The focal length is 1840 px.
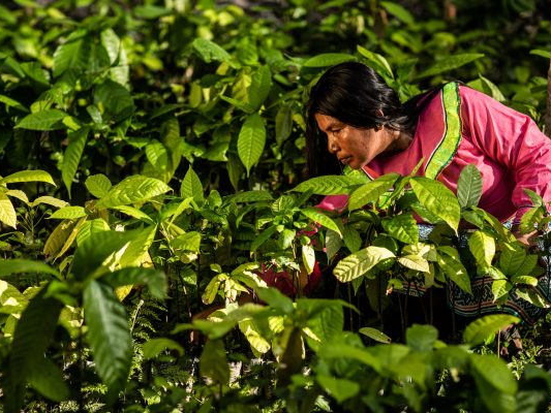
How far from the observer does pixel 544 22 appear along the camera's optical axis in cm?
997

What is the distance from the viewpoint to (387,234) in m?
4.97

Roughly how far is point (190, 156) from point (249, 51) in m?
0.99

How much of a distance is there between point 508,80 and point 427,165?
4004mm

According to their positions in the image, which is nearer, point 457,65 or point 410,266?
point 410,266

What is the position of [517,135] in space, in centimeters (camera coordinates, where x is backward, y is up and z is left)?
(-583, 22, -77)

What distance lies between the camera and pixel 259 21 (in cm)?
1006

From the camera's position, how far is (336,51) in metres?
9.23

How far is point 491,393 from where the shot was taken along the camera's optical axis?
3.58 meters

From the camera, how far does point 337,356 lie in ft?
11.7

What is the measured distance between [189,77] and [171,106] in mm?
1812

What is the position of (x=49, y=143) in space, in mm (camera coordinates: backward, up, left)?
(-7404, 256, 910)

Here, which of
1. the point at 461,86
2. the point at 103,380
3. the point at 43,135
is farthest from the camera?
the point at 43,135

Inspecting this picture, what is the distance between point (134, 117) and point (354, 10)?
2.71 meters

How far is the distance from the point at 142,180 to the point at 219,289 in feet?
1.23

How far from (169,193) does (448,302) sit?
1.72 metres

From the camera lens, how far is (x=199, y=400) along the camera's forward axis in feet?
15.6

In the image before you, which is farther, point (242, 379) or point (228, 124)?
point (228, 124)

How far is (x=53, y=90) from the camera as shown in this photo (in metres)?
6.84

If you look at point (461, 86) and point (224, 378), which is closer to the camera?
point (224, 378)

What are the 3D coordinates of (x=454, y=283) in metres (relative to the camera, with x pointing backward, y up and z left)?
(-5.55, -0.23, -0.54)

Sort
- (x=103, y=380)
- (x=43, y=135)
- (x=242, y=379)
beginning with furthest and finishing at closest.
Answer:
(x=43, y=135) → (x=242, y=379) → (x=103, y=380)

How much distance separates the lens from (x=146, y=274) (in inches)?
144
